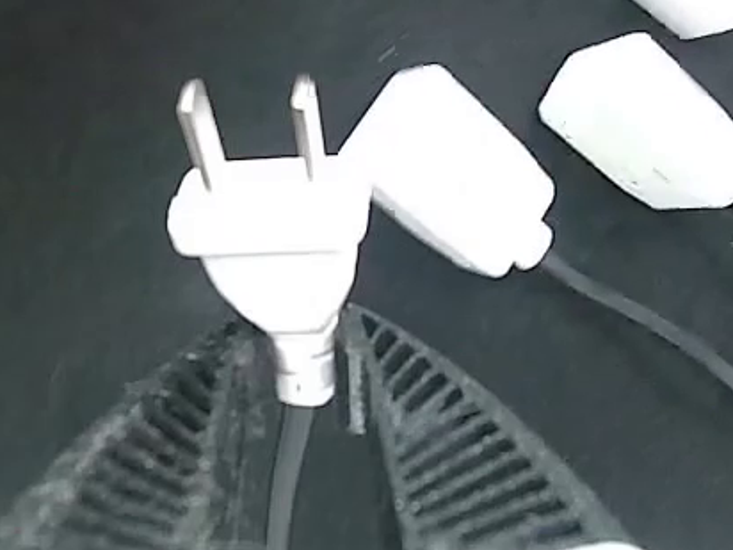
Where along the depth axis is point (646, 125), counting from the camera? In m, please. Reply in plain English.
Along the camera's viewing axis, point (646, 125) is 0.193m out.
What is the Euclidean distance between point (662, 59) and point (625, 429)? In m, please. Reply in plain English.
The distance separating point (662, 59) and point (625, 429) is roughly 0.104m.
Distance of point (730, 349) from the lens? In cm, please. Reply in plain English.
Relative to the camera, point (730, 349) sits at a depth of 24.3cm.
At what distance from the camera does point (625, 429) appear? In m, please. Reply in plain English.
In camera coordinates, point (625, 429) has a depth of 0.234m.
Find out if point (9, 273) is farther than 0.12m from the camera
Yes
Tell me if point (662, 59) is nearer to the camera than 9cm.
No
